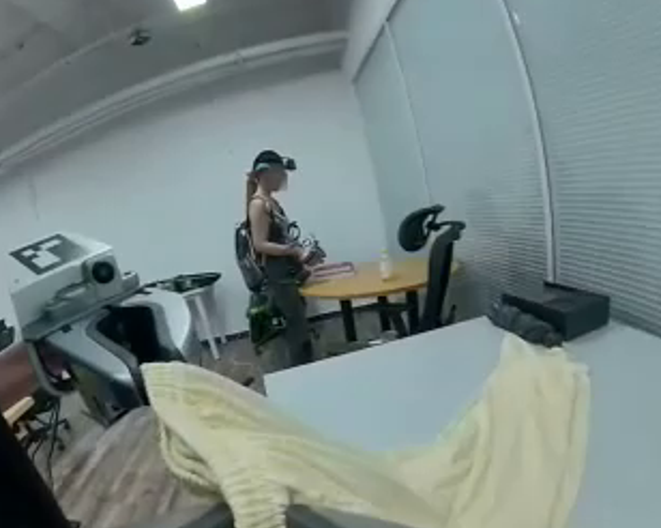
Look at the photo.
Which sits closer to the camera, point (x=149, y=189) or point (x=136, y=385), in this frame? -> Point (x=136, y=385)
Camera-to-point (x=1, y=112) range, in m? -> Approx. 2.48 m
I'd like the distance from the camera to point (x=170, y=104). I need it in m. -> Approx. 3.11 m
What is the direct line distance between point (x=511, y=436) and point (x=149, y=189), in m? -> Approx. 3.62 m
How far is point (x=511, y=436) from where the picture was taken, in m? -> Approx. 0.45 m
How far does the camera sit from point (x=7, y=198), in m? -> Approx. 2.86 m
